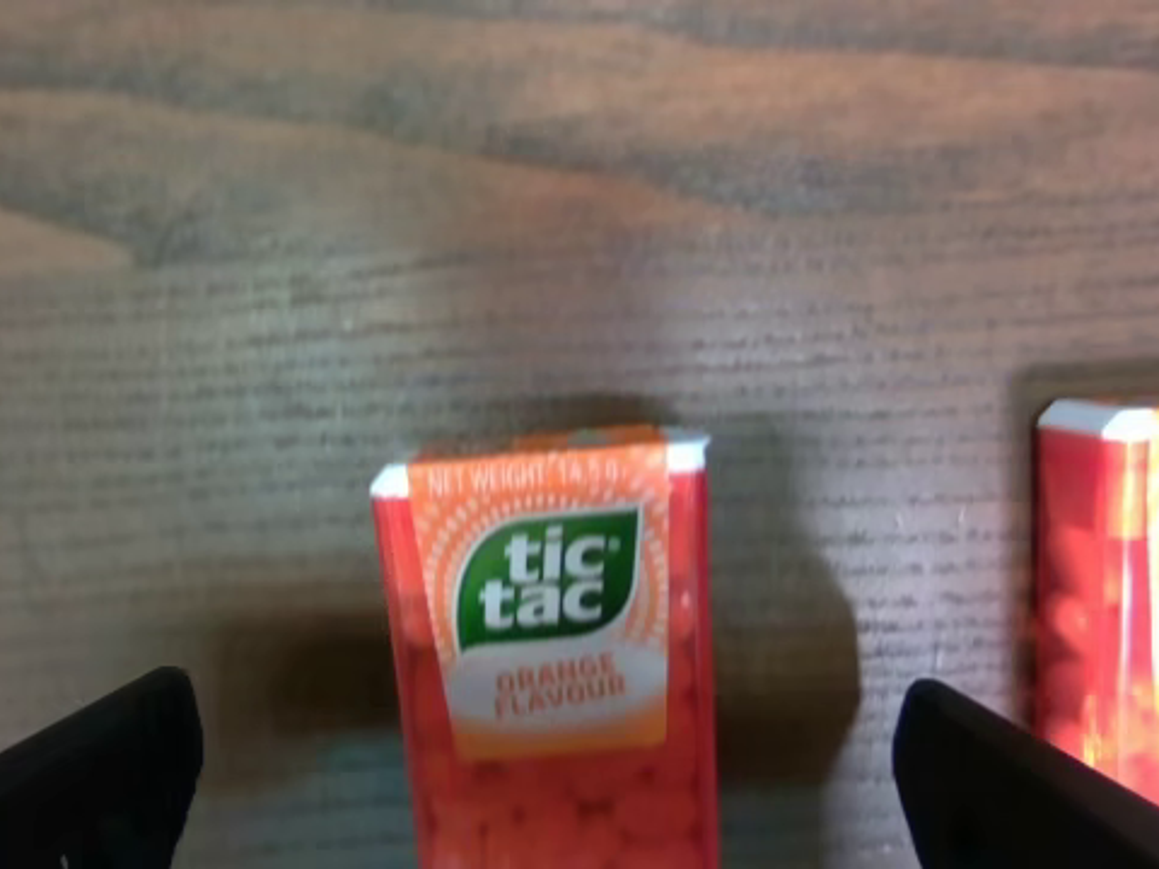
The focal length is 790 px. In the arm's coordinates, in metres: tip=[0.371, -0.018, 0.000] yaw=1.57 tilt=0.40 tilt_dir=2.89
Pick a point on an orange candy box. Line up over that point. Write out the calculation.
Orange candy box: pixel (549, 652)
Spot straight below the gripper: (533, 726)
Error right in the picture ≈ 0.001 m
Error up in the picture ≈ 0.012 m
Picture right, in the arm's axes = (cos(yaw), sin(yaw)) = (cos(1.57), sin(1.57)) = (0.001, 1.000)
Picture up, in the arm's axes = (-sin(yaw), cos(yaw)) = (-1.000, 0.001)
Move = error right · picture right + error up · picture up = 0.001 · (0.001, 1.000) + 0.012 · (-1.000, 0.001) = (-0.012, 0.001) m
Goal = tip + move = (0.371, -0.018) + (-0.012, 0.001) = (0.359, -0.017) m
Distance to move = √((-0.012)² + 0.001²) = 0.012 m
Lined up already (within 0.02 m)? 0.012 < 0.02, so yes
